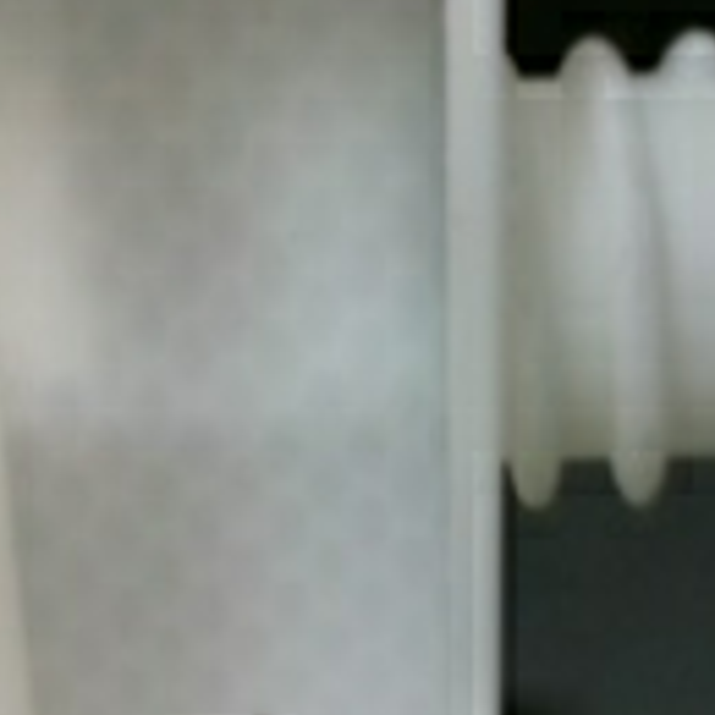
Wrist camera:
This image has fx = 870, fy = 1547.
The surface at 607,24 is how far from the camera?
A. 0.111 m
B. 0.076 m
A
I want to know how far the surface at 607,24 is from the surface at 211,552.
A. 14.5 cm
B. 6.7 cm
B
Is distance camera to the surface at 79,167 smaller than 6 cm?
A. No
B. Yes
A
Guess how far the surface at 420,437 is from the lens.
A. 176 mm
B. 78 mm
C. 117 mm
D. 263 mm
C
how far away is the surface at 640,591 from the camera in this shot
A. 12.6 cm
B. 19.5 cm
A
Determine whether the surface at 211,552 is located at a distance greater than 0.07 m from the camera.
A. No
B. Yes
B
